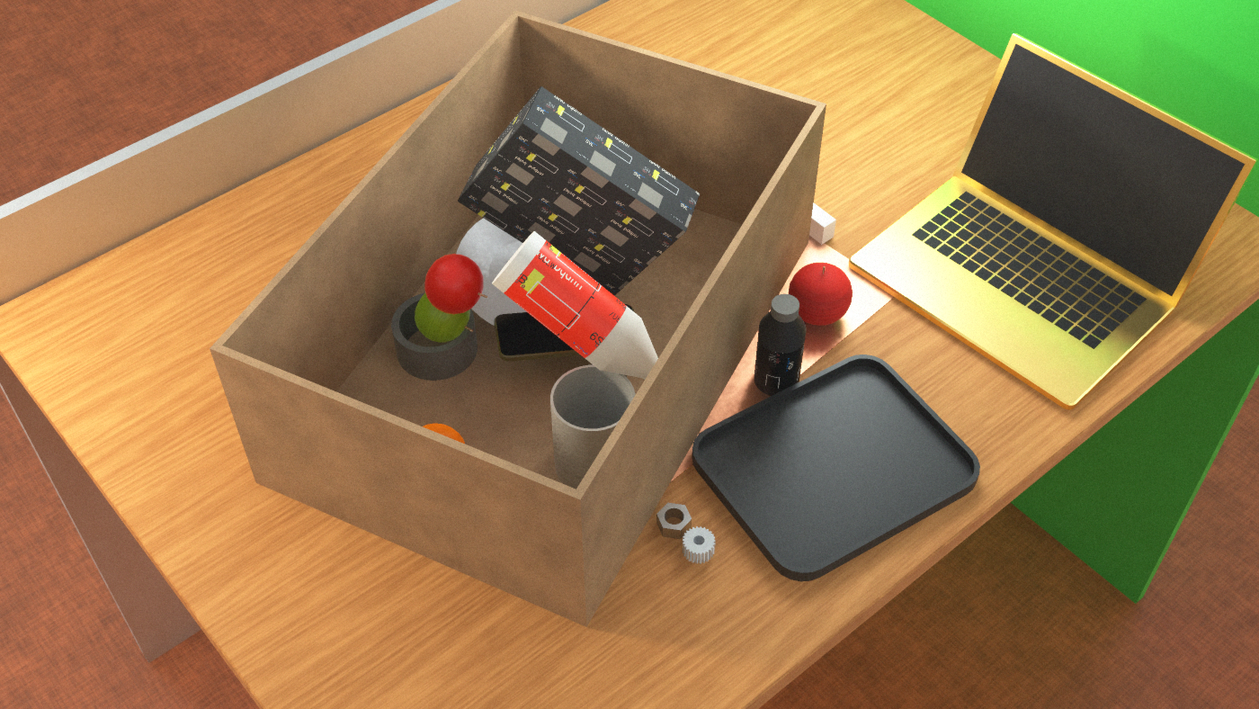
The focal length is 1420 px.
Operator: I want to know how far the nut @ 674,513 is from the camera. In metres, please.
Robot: roughly 1.49 m
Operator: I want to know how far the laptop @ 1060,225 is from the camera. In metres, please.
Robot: roughly 1.74 m
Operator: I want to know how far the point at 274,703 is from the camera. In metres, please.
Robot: roughly 1.36 m
